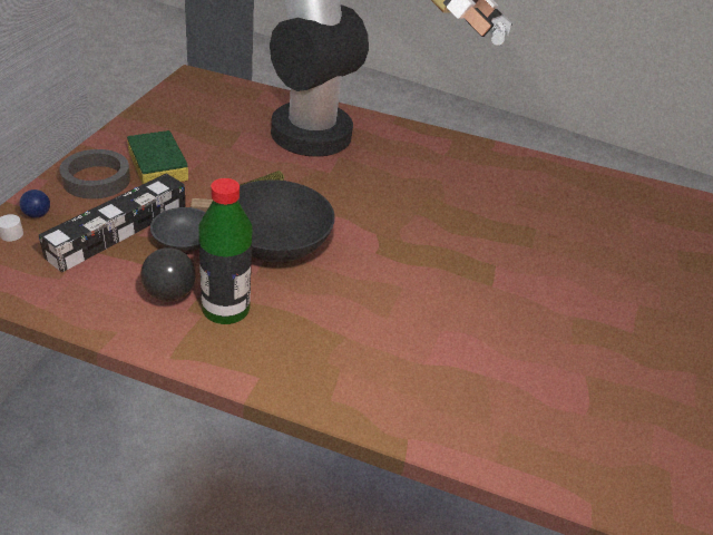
Would you say the cylinder near 9,227 sits under 40 centimeters away from the camera?
Answer:
No.
From the camera, how far is the sponge near 157,156?
Answer:
97.1 centimeters.
Report the depth value at pixel 289,358.
Answer:
74.5 centimeters.
